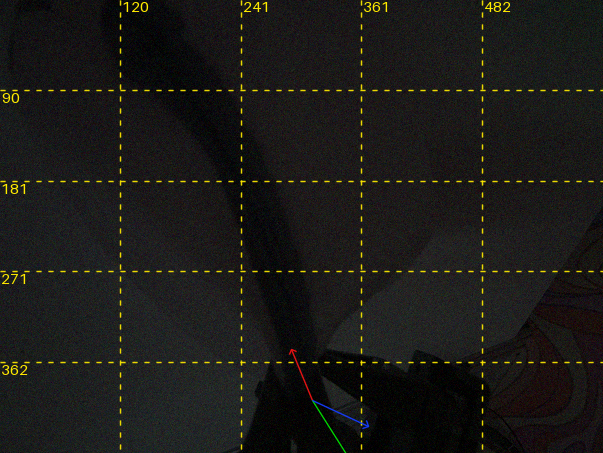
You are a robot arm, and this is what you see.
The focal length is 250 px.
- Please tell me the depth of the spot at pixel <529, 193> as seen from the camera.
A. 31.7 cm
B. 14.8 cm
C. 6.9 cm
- A
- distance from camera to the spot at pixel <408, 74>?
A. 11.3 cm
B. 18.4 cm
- B
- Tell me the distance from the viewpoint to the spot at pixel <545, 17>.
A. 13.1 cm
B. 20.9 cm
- B
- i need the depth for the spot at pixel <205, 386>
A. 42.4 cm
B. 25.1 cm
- B
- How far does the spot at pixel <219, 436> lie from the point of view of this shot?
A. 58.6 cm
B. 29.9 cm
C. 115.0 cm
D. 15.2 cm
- B
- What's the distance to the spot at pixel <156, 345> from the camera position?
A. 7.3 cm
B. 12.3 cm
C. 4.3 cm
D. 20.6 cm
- D
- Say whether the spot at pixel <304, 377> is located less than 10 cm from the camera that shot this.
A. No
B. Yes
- B
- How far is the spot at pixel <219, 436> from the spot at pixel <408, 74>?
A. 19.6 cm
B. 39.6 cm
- B
